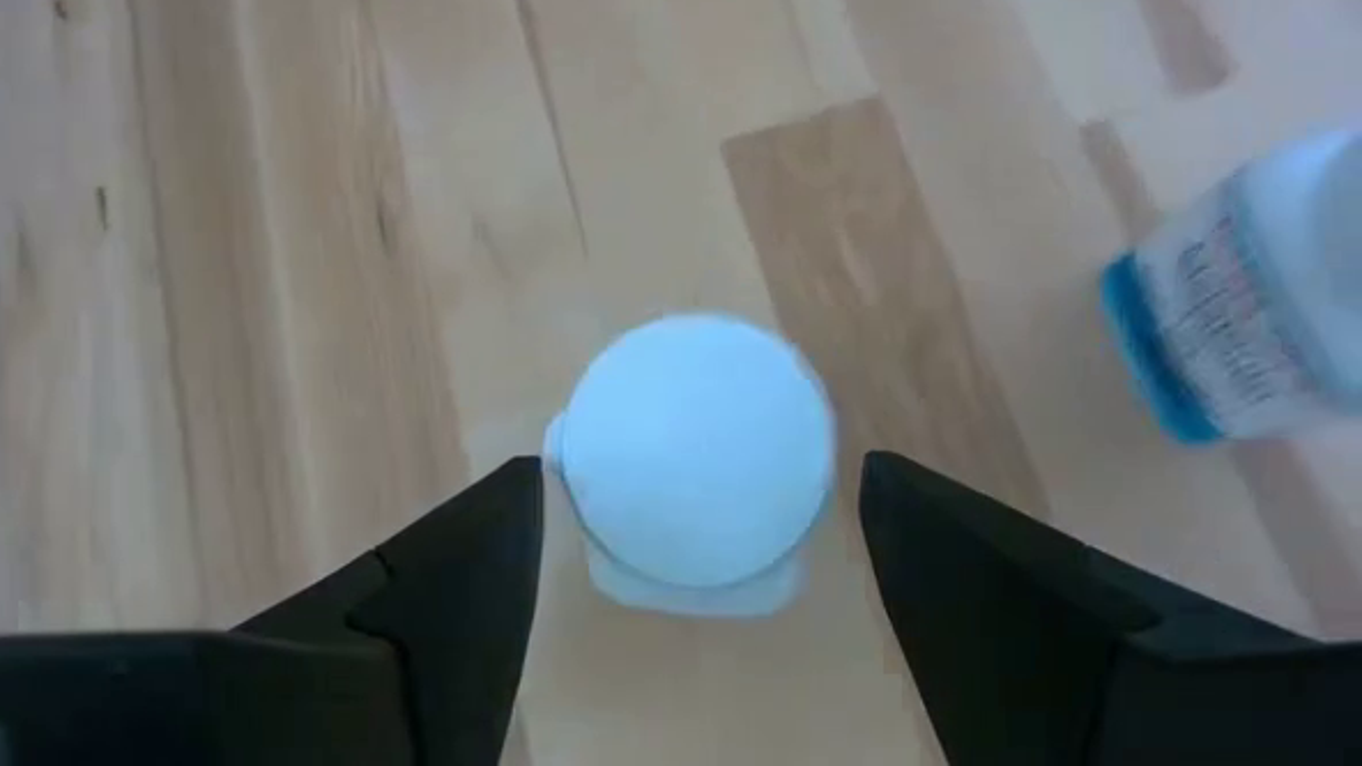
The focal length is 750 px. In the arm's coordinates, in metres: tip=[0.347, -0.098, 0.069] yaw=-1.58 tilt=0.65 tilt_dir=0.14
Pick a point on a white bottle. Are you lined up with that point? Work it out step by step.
White bottle: at (1236, 290)
Spot straight below the gripper: (702, 489)
Gap right in the image ≈ 0.100 m
Gap up in the image ≈ 0.039 m
Image right, in the arm's axes = (cos(yaw), sin(yaw)) = (cos(-1.58), sin(-1.58)) = (-0.009, -1.000)
Image up, in the arm's axes = (-sin(yaw), cos(yaw)) = (1.000, -0.009)
Move = gap right × image right + gap up × image up = 0.100 × (-0.009, -1.000) + 0.039 × (1.000, -0.009) = (0.038, -0.100) m
New position = tip + move = (0.347, -0.098) + (0.038, -0.100) = (0.385, -0.198) m
Length of the move = √(0.038² + (-0.100)²) = 0.107 m
Lined up (within 0.02 m)? 0.107 ≥ 0.02, so no
